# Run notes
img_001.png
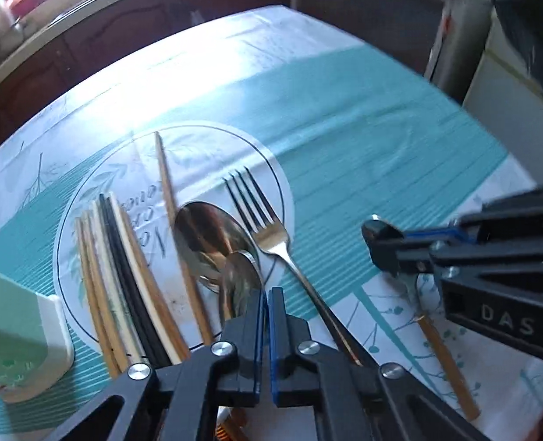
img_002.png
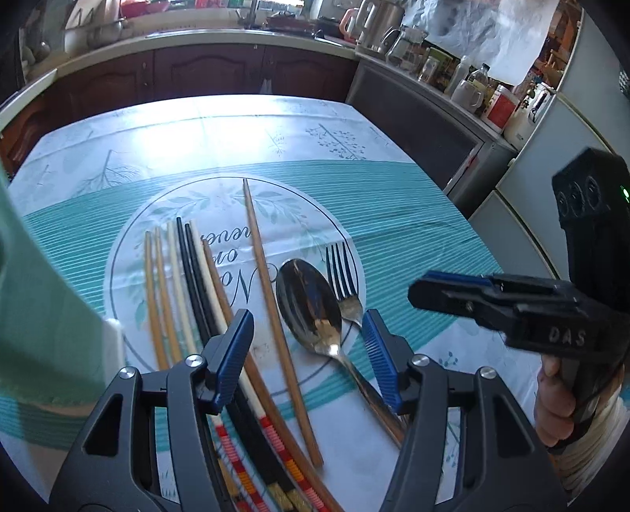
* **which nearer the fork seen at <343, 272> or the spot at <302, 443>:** the spot at <302, 443>
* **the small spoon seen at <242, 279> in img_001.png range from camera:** 17.6cm
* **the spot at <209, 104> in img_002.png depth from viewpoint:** 34.4cm
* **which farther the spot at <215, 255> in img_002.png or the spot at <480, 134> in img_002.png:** the spot at <480, 134> in img_002.png
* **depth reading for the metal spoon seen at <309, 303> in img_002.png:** 17.1cm
